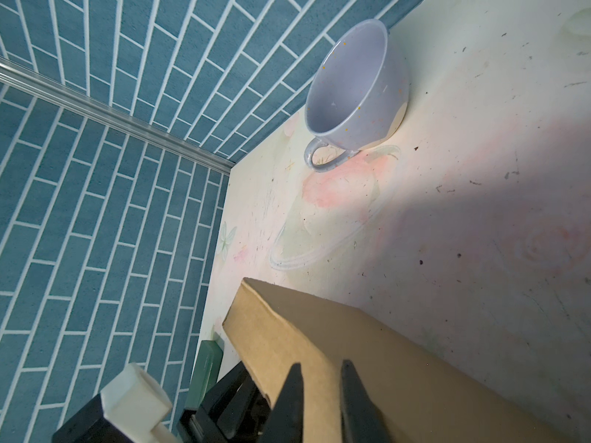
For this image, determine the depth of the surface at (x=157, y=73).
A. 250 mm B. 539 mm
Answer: B
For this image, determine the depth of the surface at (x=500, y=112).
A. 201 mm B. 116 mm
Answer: A
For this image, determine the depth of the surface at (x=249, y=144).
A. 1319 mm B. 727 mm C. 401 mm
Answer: B
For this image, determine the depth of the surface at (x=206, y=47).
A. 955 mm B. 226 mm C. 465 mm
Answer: C
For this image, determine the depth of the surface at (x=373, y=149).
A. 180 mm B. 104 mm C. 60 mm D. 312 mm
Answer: D
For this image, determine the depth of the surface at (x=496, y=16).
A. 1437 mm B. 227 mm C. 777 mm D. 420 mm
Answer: B
